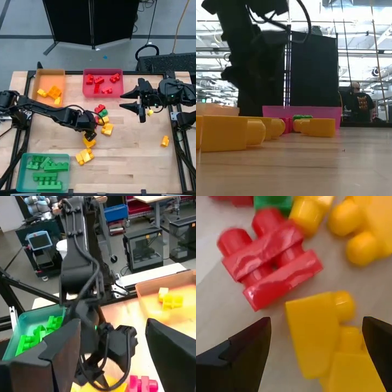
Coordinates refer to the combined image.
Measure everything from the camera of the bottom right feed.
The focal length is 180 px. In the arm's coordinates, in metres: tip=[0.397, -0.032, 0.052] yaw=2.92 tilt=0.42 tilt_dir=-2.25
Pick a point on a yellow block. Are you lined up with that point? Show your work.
Yellow block: pixel (320, 331)
Spot straight below the gripper: (307, 322)
Gap right in the image ≈ 0.010 m
Gap up in the image ≈ -0.008 m
Image right, in the arm's axes = (cos(yaw), sin(yaw)) = (cos(2.92), sin(2.92)) = (-0.976, 0.220)
Image up, in the arm's axes = (-sin(yaw), cos(yaw)) = (-0.220, -0.976)
Move = gap right * image right + gap up * image up = 0.010 * (-0.976, 0.220) + (-0.008) * (-0.220, -0.976) = (-0.008, 0.010) m
New position = tip + move = (0.397, -0.032) + (-0.008, 0.010) = (0.389, -0.022) m
Length of the move = sqrt((-0.008)^2 + 0.010^2) = 0.013 m
Lined up (within 0.02 m)? 0.013 < 0.02, so yes
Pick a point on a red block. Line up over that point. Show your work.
Red block: pixel (268, 256)
Spot straight below the gripper: (307, 322)
Gap right in the image ≈ -0.028 m
Gap up in the image ≈ 0.048 m
Image right, in the arm's axes = (cos(yaw), sin(yaw)) = (cos(2.92), sin(2.92)) = (-0.976, 0.220)
Image up, in the arm's axes = (-sin(yaw), cos(yaw)) = (-0.220, -0.976)
Move = gap right * image right + gap up * image up = -0.028 * (-0.976, 0.220) + 0.048 * (-0.220, -0.976) = (0.017, -0.053) m
New position = tip + move = (0.397, -0.032) + (0.017, -0.053) = (0.414, -0.085) m
Length of the move = sqrt(0.017^2 + (-0.053)^2) = 0.056 m
Already lined up (within 0.02 m)? 0.056 >= 0.02, so no
